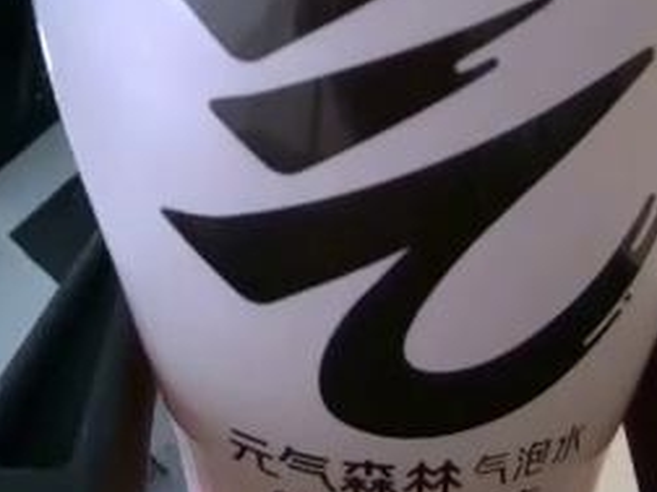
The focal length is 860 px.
* **depth to the point at <520, 378>:** 7.9 cm
* **the point at <538, 368> to the point at <520, 378> dist:** 0.2 cm
* **depth to the point at <207, 11>:** 6.2 cm
* **point-to-point distance the point at <207, 11>–the point at <285, 430>:** 4.1 cm
* **lens-to-point at <538, 368> distance:** 7.9 cm
